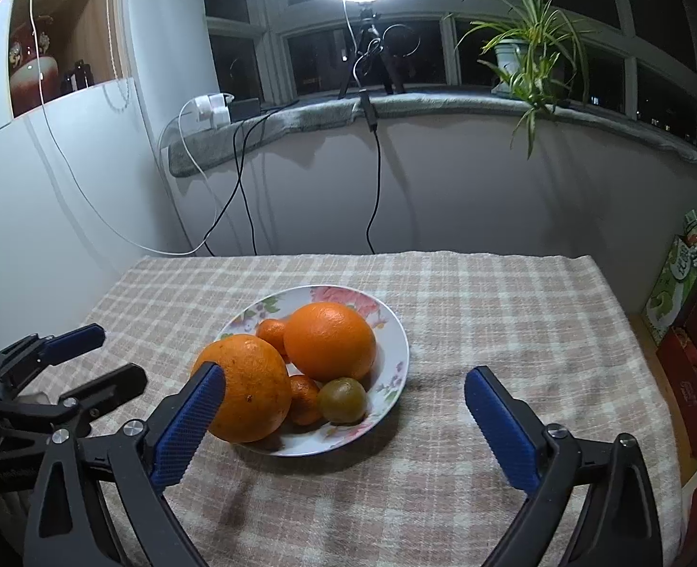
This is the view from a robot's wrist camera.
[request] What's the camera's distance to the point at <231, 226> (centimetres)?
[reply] 61.2
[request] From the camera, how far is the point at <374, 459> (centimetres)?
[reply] 18.4
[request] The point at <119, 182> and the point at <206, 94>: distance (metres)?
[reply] 0.382
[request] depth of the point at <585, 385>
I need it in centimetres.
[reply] 18.9
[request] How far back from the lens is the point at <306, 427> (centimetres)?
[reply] 19.8
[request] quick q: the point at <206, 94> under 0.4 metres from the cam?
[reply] no
